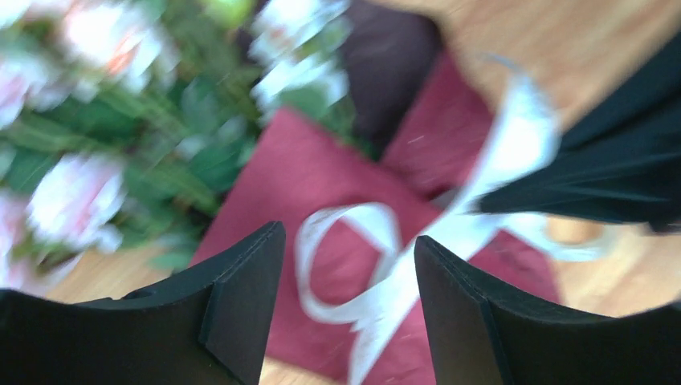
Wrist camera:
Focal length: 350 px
If the image were cropped to keep only x >= width / 2, would the green leaf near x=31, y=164 be cut out?

Yes

If you had to nudge the green leaf out of the gripper's reach, which direction, left or right, in the camera frame would you nudge it?

Left

